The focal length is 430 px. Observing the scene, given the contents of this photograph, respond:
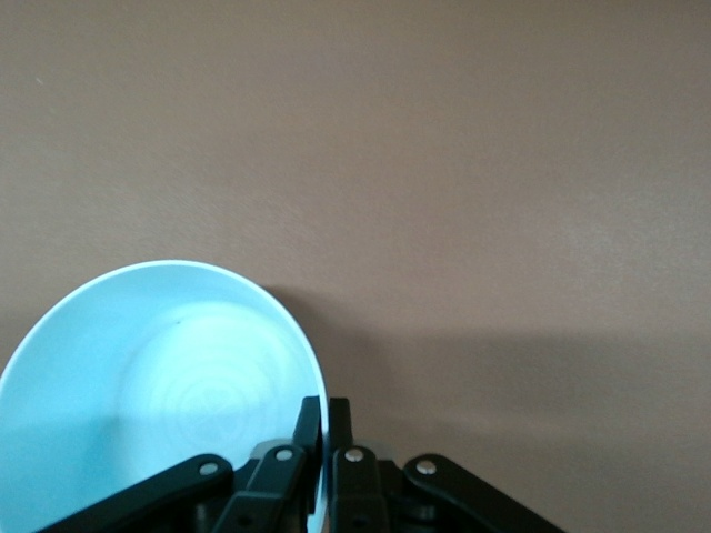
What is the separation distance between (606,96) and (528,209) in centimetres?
6.4

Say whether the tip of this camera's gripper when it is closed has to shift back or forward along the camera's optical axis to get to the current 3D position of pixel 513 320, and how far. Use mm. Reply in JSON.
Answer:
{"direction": "forward", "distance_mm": 21}

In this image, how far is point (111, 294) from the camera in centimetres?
15.7

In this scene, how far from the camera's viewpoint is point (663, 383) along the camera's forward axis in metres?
0.182

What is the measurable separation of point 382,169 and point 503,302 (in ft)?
0.257

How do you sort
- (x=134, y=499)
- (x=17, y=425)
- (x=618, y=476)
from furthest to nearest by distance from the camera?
(x=618, y=476) → (x=17, y=425) → (x=134, y=499)

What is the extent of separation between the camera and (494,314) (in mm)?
185

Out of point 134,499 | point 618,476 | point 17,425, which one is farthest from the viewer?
point 618,476

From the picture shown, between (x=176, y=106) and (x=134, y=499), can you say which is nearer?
(x=134, y=499)

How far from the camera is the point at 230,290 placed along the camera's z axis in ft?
0.526

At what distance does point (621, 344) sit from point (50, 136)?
0.877 ft

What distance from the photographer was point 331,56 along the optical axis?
7.60 inches

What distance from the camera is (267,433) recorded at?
0.587 feet

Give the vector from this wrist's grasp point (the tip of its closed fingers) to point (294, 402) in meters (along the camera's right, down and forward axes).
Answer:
(-0.015, -0.004, 0.014)

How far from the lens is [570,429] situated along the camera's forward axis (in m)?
0.181

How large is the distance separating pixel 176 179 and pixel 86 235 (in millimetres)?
46

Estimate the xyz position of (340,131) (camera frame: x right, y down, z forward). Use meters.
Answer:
(-0.008, -0.061, 0.190)

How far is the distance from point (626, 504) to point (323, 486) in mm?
138

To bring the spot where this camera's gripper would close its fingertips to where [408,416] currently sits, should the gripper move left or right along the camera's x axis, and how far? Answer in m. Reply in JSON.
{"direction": "right", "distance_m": 0.032}

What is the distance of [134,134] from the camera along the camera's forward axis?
19.0cm

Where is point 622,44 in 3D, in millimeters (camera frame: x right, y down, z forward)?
(120, -102, 194)

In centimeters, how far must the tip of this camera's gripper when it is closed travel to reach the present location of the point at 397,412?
3.2

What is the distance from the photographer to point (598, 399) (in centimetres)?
18.2

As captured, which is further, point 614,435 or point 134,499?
point 614,435

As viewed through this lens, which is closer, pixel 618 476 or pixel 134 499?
pixel 134 499

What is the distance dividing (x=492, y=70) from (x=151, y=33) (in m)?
0.156

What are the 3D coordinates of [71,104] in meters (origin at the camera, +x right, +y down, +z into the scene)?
(-0.129, -0.073, 0.191)
